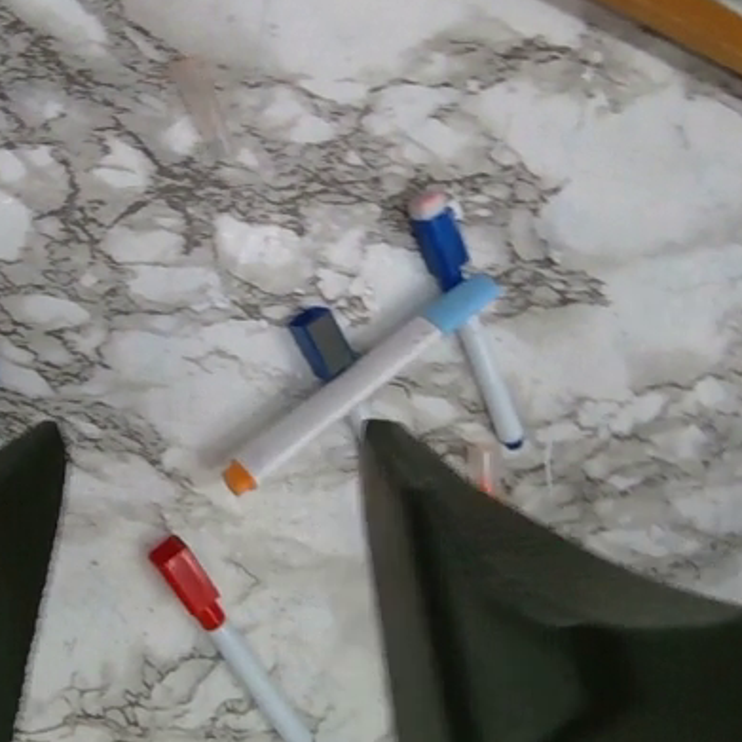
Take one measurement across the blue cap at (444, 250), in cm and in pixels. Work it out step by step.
Physical size ≈ 3.5 cm
Edges: (421, 196), (458, 281)
Size in the image = √((458 - 421)² + (281 - 196)²) = 93 px
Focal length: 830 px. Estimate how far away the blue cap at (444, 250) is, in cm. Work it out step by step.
Depth = focal length × physical size / size in the image = 830 × 3.5 / 93 = 31.2 cm
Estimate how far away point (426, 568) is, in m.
0.094
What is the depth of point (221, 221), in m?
0.278
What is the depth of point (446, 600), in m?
0.086
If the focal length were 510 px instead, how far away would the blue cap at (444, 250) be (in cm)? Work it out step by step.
Depth = focal length × physical size / size in the image = 510 × 3.5 / 93 = 19.2 cm
